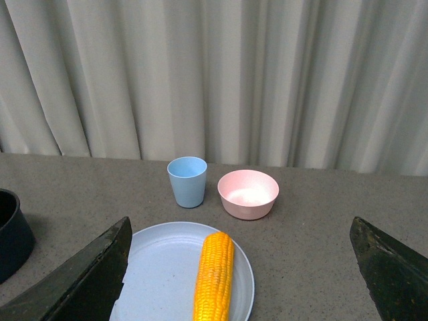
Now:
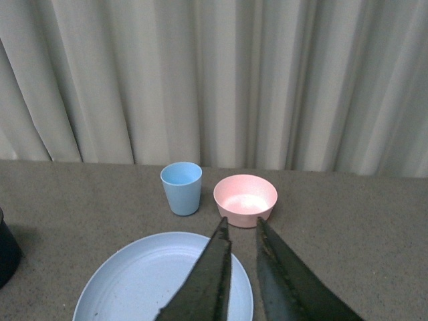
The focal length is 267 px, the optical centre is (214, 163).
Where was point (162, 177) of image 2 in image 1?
[168, 170]
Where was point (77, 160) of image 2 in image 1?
[86, 155]
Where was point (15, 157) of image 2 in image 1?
[26, 151]
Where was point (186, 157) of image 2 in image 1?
[192, 153]
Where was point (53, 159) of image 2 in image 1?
[63, 154]
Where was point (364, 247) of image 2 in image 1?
hidden
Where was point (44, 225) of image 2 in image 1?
[55, 215]
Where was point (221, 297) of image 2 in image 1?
on the gripper
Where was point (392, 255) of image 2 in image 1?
hidden
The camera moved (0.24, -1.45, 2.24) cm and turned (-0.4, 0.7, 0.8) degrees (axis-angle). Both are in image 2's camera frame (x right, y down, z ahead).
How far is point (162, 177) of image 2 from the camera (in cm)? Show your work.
Same point in image 1: (168, 170)
Lens distortion: small
Without the rotation = (168, 170) rotated by (0.4, -0.7, -0.8) degrees = (165, 169)
Shift in y = 169 − 177 = -8 px, too small to triangulate
Depth by eye ≈ 49.2 cm
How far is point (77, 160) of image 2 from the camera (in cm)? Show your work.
Same point in image 1: (86, 155)
Lens distortion: small
Without the rotation = (86, 155) rotated by (0.4, -0.7, -0.8) degrees = (82, 155)
Shift in x = 82 − 77 = 5 px, too small to triangulate
Depth by eye ≈ 70.9 cm
